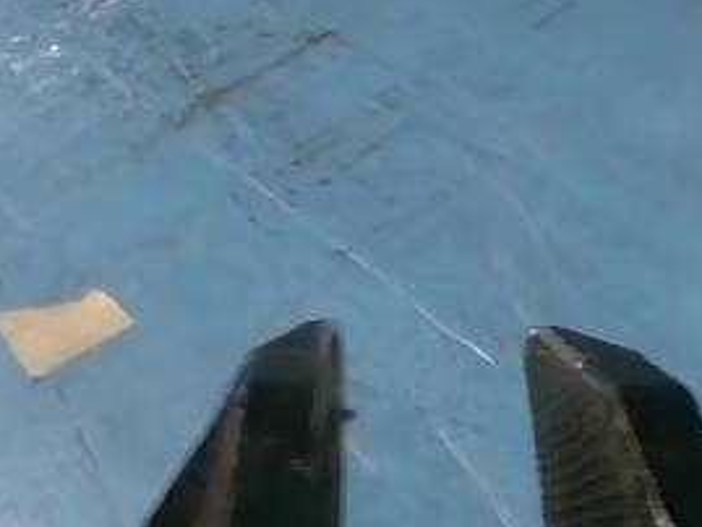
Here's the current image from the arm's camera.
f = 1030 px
Relative to the camera, is the surface at (272, 272) farther off than the surface at (538, 379)? Yes or no? Answer: Yes
Where along the depth axis is the surface at (575, 426), counting from the camera, in mm? Answer: 87 mm
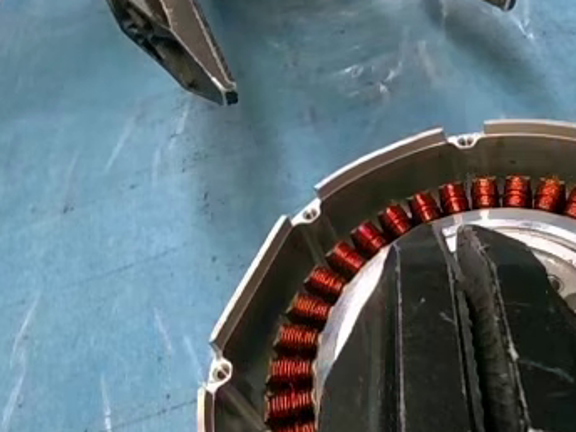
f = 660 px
Relative to the camera, is the surface at (272, 226) farther off than the surface at (128, 99)? Yes or no? Answer: No
Where along the depth axis is the surface at (303, 414), counting from the camera, in mm? Answer: 114 mm
